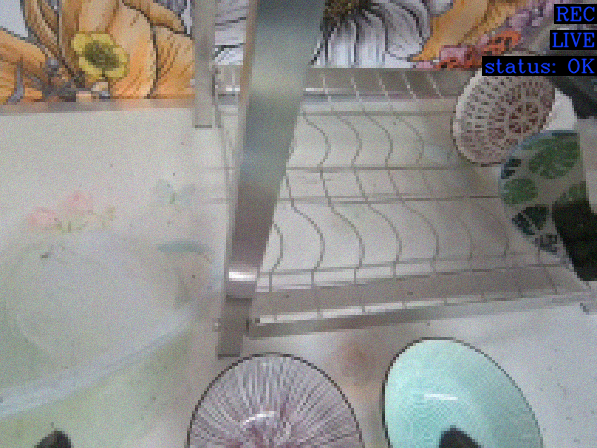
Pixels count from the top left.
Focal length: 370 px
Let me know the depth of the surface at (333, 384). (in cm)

Looks like 26.4 cm.

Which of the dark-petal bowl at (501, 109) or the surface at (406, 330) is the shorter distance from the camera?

It looks like the surface at (406, 330) is nearer.

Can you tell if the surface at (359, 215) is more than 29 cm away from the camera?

yes

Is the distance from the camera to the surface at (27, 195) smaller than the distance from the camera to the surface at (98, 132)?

yes

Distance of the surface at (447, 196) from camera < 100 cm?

yes

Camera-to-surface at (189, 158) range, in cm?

Maybe 42.3 cm.

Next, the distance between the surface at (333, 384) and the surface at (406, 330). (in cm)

Close to 12.6 cm.

